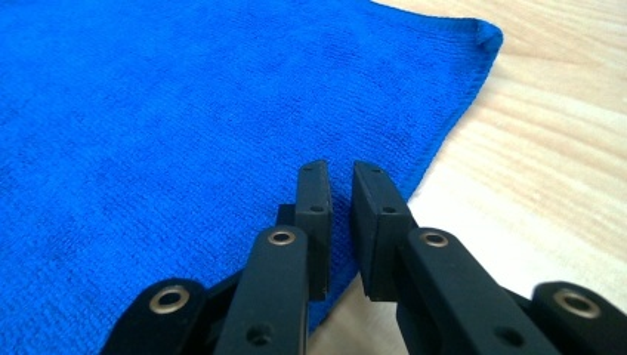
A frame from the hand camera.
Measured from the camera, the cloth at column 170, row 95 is 15.0 cm away.
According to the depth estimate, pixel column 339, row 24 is 16.3 cm from the camera.
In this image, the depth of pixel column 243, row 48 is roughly 16.4 cm.
